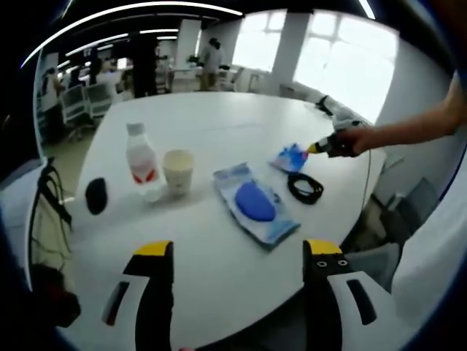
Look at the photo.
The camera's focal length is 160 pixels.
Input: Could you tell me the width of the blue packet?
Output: 0.094 metres.
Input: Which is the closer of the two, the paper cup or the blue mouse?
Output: The paper cup.
